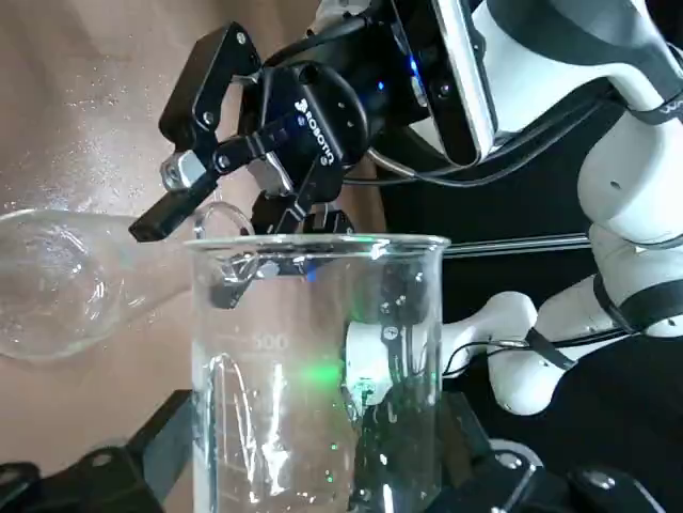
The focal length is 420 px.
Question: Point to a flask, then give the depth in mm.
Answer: [48, 295], 271 millimetres

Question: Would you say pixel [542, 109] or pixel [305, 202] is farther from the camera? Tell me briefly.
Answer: Out of pixel [542, 109] and pixel [305, 202], the one further from the camera is pixel [542, 109].

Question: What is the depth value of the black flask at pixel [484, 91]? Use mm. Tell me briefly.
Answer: I don't see a black flask.

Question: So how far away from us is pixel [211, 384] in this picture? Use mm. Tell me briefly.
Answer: In camera coordinates, pixel [211, 384] has a depth of 120 millimetres.

